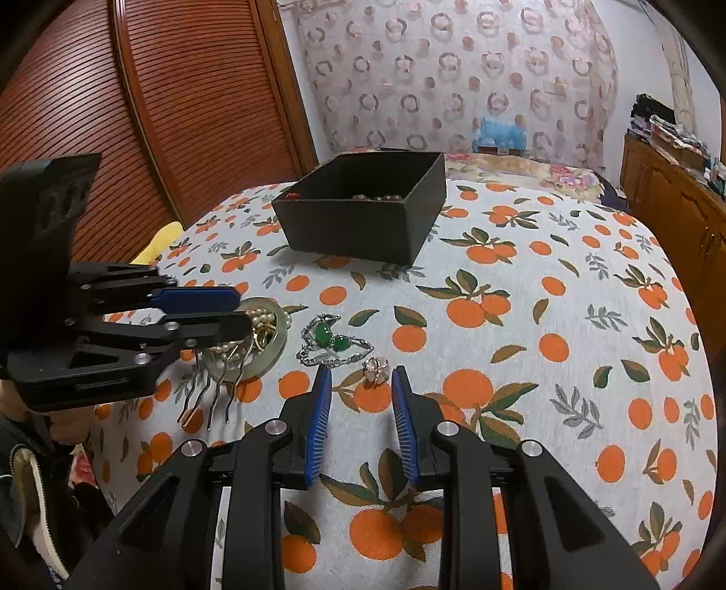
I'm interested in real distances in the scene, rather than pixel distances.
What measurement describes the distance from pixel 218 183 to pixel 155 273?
3.224 feet

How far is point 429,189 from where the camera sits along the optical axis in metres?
0.223

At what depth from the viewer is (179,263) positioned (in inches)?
12.91

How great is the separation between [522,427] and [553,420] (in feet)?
0.063

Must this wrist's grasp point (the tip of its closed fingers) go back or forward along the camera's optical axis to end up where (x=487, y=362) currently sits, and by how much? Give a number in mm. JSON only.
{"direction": "forward", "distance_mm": 19}

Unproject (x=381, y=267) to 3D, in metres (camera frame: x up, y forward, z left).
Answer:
(0.031, 0.225, -0.016)

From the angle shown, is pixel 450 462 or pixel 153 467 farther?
pixel 153 467

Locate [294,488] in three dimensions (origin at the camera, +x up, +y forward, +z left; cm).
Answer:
(-5.1, 6.5, 1.9)

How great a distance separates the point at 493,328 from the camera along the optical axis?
0.163m

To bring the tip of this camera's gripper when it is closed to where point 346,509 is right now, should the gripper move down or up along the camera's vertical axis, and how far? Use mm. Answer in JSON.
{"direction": "down", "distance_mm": 60}

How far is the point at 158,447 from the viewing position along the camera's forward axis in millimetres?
142

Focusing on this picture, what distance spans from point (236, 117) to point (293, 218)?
1.064 meters

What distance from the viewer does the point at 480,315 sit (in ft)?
0.565

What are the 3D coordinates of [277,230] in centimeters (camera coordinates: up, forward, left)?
(9.1, 31.5, 10.1)

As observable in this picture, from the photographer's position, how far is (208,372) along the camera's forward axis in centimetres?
18.1

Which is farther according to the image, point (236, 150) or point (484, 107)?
point (484, 107)

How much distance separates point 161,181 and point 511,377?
3.446 feet

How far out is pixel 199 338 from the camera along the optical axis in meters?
0.126

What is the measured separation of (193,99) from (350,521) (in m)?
1.206

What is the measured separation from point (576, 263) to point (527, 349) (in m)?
0.110

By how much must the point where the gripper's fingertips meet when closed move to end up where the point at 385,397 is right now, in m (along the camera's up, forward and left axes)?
(-0.013, 0.018, -0.012)

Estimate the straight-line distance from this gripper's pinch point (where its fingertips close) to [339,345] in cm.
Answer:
5.3

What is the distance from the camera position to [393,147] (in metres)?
1.932

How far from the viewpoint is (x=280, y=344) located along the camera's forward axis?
0.184m

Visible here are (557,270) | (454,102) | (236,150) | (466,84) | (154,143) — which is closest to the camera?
(557,270)

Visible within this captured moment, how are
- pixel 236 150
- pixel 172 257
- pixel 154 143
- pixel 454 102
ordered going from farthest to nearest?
pixel 454 102, pixel 236 150, pixel 154 143, pixel 172 257
